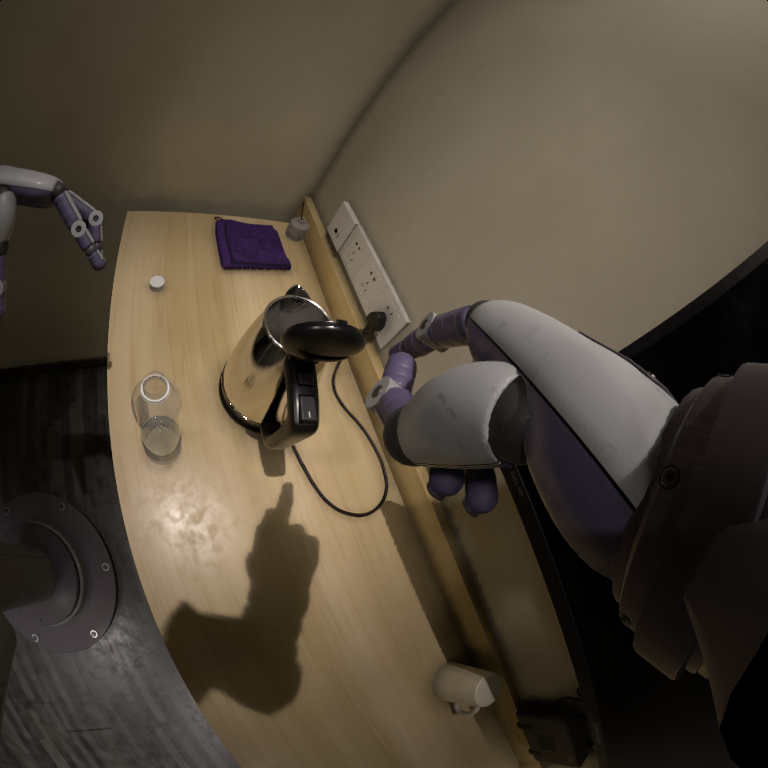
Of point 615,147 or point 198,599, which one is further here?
point 198,599

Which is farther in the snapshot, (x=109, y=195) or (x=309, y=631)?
(x=109, y=195)

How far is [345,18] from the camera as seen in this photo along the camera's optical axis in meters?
0.346

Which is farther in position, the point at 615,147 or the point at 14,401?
the point at 14,401

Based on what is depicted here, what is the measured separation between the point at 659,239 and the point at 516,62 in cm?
36.2

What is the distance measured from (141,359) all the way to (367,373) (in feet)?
1.344

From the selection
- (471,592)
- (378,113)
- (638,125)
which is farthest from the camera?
(378,113)

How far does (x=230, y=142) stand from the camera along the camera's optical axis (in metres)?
0.535

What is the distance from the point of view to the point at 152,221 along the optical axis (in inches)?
21.21

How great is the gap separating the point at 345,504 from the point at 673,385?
1.576 ft

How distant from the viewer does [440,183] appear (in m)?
0.463

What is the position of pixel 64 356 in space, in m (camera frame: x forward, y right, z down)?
(0.797, -1.186, -0.102)

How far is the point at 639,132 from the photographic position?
8.59 inches

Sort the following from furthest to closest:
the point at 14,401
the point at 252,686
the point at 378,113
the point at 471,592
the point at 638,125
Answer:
the point at 14,401 > the point at 378,113 > the point at 471,592 > the point at 252,686 > the point at 638,125

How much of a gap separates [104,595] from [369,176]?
1.381m

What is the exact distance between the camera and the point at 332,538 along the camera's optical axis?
1.545ft

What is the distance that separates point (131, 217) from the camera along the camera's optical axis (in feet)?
1.670

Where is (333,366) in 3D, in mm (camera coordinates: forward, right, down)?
(640, -100, -35)

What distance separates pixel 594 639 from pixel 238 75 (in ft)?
3.397

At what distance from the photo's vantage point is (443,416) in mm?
90

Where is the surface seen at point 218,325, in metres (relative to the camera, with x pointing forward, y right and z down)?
(0.535, -0.300, -0.106)

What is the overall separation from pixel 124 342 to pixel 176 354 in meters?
0.098

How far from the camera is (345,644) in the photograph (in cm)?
38.6
